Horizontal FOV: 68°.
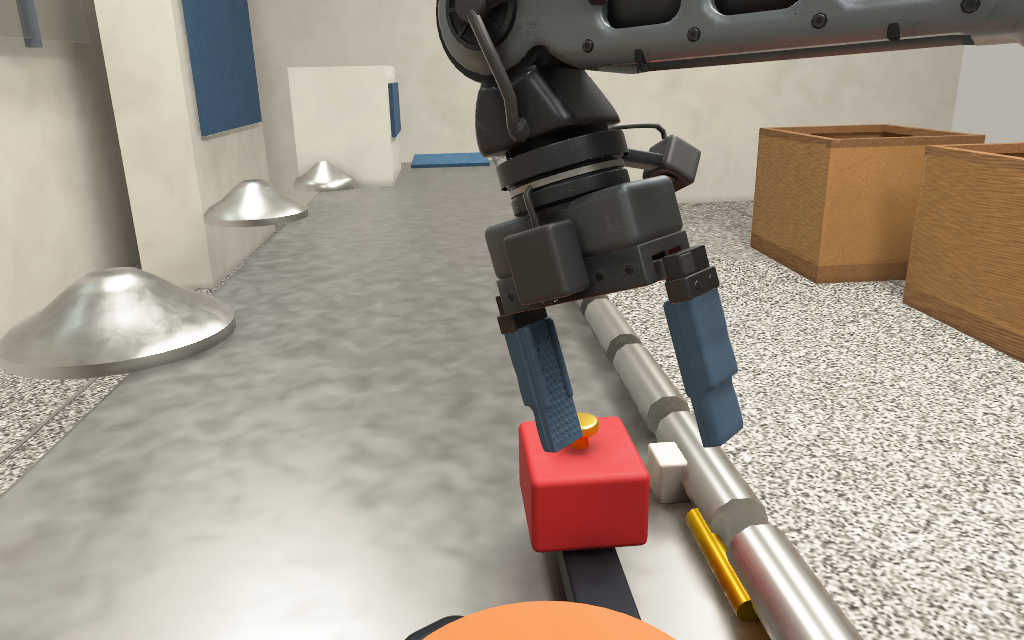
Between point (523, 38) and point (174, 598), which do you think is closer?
point (523, 38)

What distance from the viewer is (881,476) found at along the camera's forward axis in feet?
8.562

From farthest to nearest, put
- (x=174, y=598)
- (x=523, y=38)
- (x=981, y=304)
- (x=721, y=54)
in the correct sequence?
(x=981, y=304), (x=174, y=598), (x=523, y=38), (x=721, y=54)

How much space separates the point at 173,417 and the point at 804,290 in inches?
170.95

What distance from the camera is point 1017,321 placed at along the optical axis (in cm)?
358.8

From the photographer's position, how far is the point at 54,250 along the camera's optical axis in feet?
15.222

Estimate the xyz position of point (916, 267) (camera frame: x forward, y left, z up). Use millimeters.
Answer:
(4349, -2333, 303)

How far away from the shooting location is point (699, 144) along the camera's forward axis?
7.853 metres

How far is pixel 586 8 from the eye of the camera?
1.111 ft

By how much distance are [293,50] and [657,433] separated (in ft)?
23.537

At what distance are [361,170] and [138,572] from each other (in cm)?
296.3

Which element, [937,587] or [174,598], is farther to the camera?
[937,587]

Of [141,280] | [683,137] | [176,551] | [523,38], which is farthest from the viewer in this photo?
[683,137]

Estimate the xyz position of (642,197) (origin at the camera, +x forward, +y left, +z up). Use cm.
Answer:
(36.2, -6.3, 5.9)

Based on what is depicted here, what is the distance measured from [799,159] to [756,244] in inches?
36.52

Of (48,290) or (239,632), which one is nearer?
(239,632)

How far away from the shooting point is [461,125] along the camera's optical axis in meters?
7.587

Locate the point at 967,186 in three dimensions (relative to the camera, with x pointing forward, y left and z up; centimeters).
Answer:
(389.0, -235.0, 68.9)

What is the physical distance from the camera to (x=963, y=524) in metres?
2.328

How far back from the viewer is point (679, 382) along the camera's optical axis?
11.256ft

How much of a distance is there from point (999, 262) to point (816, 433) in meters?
1.596

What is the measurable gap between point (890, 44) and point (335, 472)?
857 mm

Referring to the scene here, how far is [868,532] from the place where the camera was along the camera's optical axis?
2.299 metres
